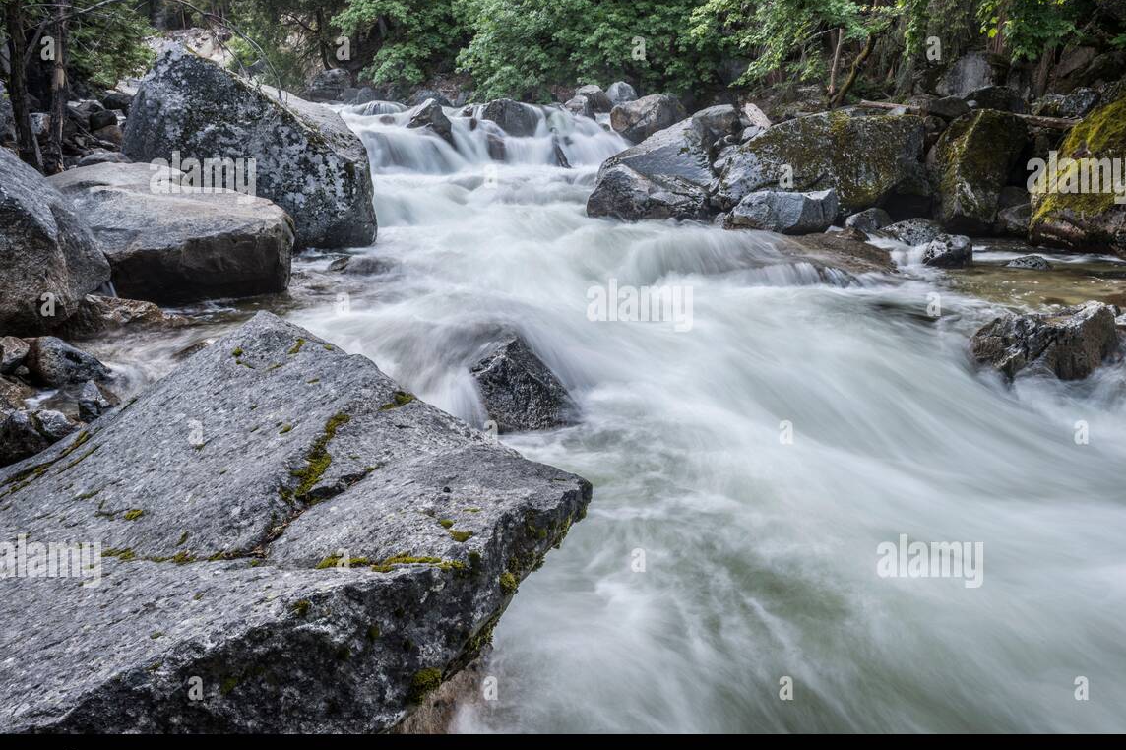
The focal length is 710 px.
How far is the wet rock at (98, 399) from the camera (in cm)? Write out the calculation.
Edge pixels: (80, 418), (112, 395)
Physical size ≈ 25.1 cm
Size in pixels = √((112 - 80)² + (418 - 395)²) = 39 px
Depth = focal length × physical size / size in pixels = 710 × 25.1 / 39 = 456.9 cm
